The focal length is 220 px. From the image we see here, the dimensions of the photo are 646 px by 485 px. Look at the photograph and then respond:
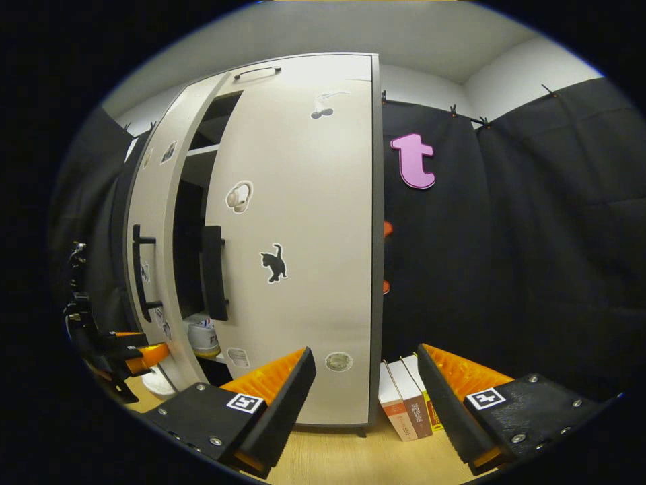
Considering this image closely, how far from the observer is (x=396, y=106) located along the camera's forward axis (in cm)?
78.8

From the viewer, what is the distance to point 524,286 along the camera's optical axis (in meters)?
0.53

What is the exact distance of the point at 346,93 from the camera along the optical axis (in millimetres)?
301

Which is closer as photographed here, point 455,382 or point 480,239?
point 455,382

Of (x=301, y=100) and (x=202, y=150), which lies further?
(x=202, y=150)

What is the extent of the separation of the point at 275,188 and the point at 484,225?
2.805 ft

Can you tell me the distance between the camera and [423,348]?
0.409ft

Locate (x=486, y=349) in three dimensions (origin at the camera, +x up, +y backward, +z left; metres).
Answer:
(-0.550, -0.627, -0.694)

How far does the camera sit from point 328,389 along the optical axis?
288 mm

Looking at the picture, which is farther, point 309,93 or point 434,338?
point 434,338

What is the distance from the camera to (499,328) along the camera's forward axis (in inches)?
23.54

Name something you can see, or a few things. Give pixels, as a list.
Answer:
- shoe cabinet (307, 67)

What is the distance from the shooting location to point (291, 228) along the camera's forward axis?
287mm

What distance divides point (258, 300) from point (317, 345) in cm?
11.6

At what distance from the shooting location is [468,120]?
30.48 inches

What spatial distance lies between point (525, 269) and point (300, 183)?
860 millimetres

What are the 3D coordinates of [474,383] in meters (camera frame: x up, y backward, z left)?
(-0.084, -0.066, -0.073)

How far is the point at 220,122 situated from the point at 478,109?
1913 millimetres
